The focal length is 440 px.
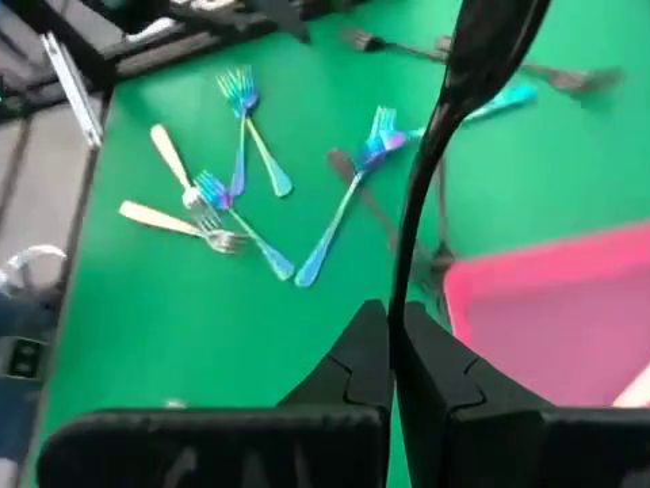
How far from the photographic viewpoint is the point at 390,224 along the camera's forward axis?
17.05 inches

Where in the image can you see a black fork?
(459, 83)

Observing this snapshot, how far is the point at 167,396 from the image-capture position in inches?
17.67

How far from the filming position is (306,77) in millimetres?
559

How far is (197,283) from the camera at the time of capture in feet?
1.615

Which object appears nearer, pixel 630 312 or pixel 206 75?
pixel 630 312

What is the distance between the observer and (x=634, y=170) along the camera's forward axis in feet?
1.201

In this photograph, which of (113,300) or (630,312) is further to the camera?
(113,300)

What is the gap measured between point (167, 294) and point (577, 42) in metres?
0.517

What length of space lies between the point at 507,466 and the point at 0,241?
8.026 ft

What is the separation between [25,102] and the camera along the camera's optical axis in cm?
75.5

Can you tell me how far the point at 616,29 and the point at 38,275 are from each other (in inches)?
75.38

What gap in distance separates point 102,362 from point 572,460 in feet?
1.796

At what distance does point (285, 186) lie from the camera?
49.8 centimetres

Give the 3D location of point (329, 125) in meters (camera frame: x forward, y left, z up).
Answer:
(0.514, -0.006, 0.138)

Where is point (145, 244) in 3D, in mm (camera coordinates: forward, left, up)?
(544, 217, -1)

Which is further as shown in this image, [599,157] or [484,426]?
[599,157]

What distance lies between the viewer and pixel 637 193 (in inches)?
14.07
